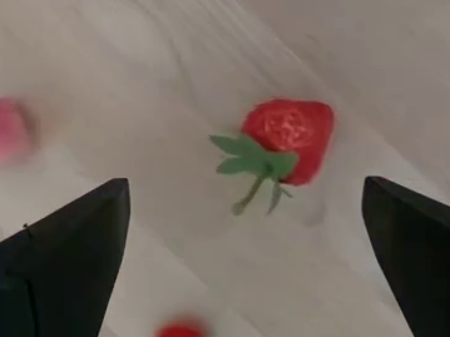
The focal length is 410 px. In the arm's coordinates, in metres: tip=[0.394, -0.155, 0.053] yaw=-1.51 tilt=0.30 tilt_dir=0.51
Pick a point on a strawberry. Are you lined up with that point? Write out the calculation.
Strawberry: at (286, 135)
Spot straight below the gripper: (249, 167)
Error right in the image ≈ 0.013 m
Error up in the image ≈ 0.013 m
Image right, in the arm's axes = (cos(yaw), sin(yaw)) = (cos(-1.51), sin(-1.51)) = (0.061, -0.998)
Image up, in the arm's axes = (-sin(yaw), cos(yaw)) = (0.998, 0.061)
Move = error right * image right + error up * image up = 0.013 * (0.061, -0.998) + 0.013 * (0.998, 0.061) = (0.014, -0.012) m
Target = tip + move = (0.394, -0.155) + (0.014, -0.012) = (0.408, -0.167) m
Distance to move = sqrt(0.014^2 + (-0.012)^2) = 0.018 m
Lined up (within 0.02 m)? 0.018 < 0.02, so yes
